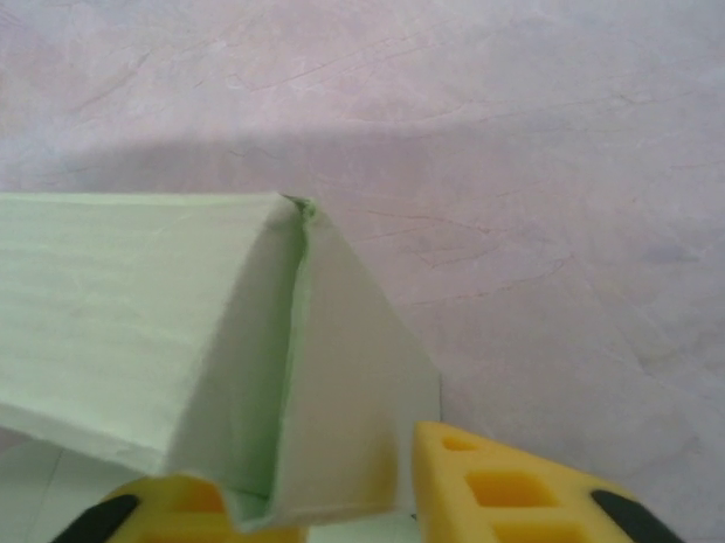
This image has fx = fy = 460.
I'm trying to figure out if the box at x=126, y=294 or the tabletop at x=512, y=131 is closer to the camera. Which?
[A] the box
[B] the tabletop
A
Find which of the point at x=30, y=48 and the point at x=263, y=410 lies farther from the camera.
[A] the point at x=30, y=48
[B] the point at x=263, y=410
A
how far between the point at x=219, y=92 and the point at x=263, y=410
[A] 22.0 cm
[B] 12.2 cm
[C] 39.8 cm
A
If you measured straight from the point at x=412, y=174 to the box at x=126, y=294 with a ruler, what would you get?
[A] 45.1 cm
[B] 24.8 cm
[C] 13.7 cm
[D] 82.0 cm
C
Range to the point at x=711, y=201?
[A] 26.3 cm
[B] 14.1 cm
B
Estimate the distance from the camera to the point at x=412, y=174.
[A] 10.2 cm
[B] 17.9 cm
B
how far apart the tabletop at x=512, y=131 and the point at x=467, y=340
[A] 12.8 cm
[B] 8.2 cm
B
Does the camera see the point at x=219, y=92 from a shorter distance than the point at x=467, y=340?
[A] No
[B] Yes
A
